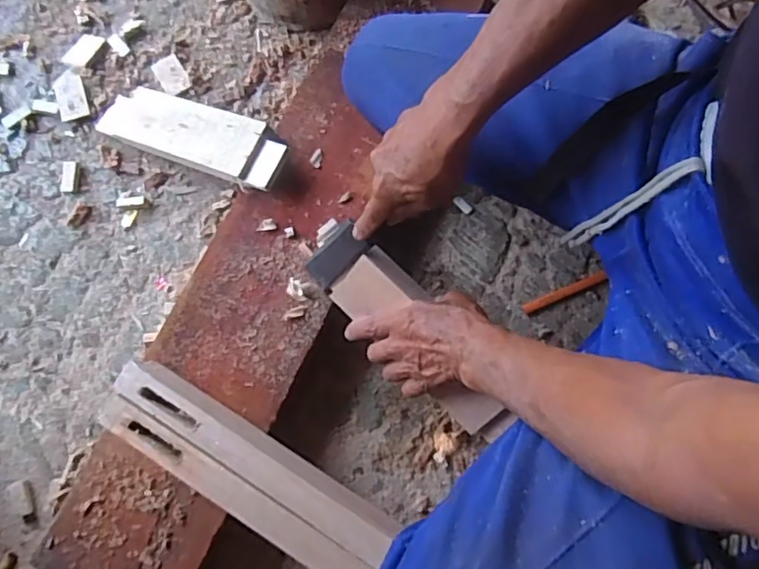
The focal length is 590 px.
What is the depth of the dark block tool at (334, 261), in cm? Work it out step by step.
Edge pixels: (353, 226), (308, 274)
Real span parallel to the image plane ≈ 6.9 cm
Apparent span = √((353 - 308)² + (274 - 226)²) = 66 px
Depth = focal length × real span / apparent span = 590 × 6.9 / 66 = 61.7 cm
